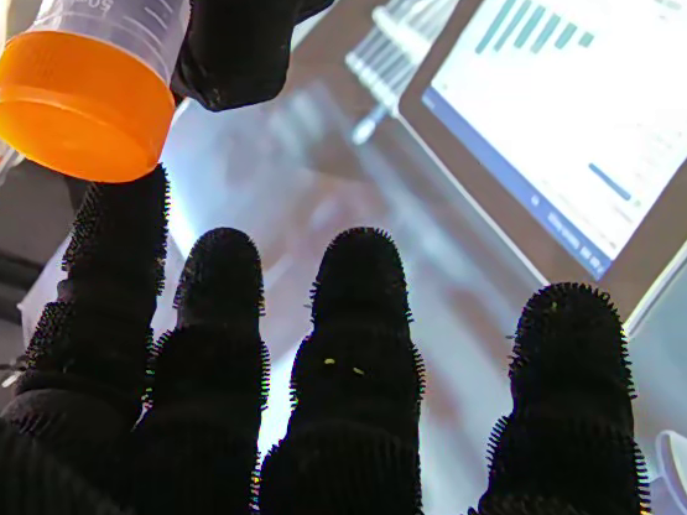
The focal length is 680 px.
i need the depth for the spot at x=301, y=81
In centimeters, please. 99.7
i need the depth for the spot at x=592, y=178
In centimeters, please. 69.1
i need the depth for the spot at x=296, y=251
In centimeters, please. 90.4
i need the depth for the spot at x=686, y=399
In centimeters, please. 60.0
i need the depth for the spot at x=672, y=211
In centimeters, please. 64.1
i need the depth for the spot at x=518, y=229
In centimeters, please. 72.4
